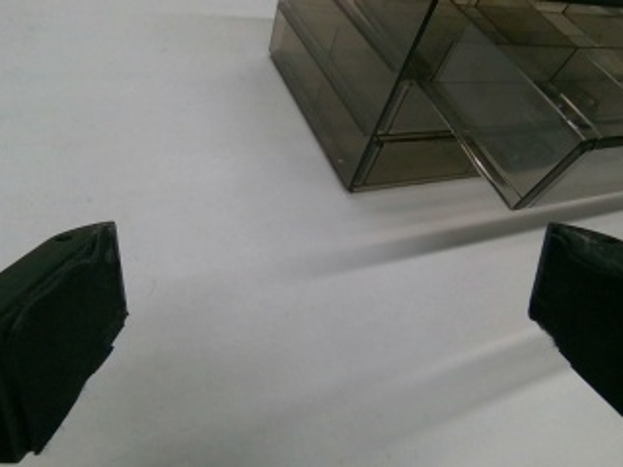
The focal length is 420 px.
**Question:** Can you tell if the spot at (343, 427) is closer to the camera than the spot at (291, 273)? (Y/N)
**Answer:** Y.

**Question:** Quick sanity check: the spot at (343, 308) more than 17 inches out from the camera? (Y/N)
**Answer:** N.

**Question:** How far into the scene is the spot at (476, 423), counting from the camera, in inches?
**Answer:** From the lens, the spot at (476, 423) is about 6.4 inches away.

**Question:** how far away is the spot at (65, 152) from the camera in this shot
(Unit: inches)
**Answer:** The depth of the spot at (65, 152) is 7.6 inches.

**Question:** What's the distance between the spot at (65, 152) and the spot at (343, 427), in inches?
**Answer:** The vector from the spot at (65, 152) to the spot at (343, 427) has a length of 6.7 inches.

